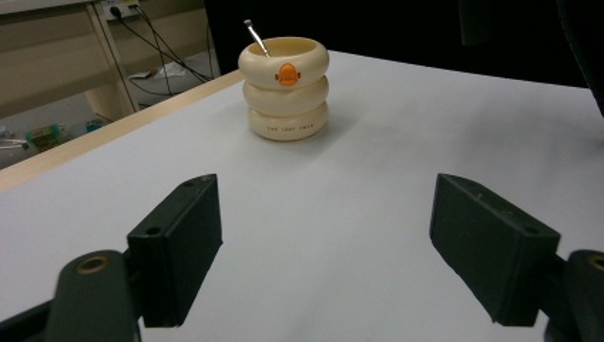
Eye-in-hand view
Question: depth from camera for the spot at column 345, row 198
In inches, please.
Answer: 11.4

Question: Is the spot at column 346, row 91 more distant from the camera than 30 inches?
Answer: Nope

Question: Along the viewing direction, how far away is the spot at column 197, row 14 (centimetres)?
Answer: 152.0

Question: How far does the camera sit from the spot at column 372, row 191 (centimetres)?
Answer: 29.7

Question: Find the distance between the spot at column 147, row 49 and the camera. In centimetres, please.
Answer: 144.3

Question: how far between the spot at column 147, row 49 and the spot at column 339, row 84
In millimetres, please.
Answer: 1297

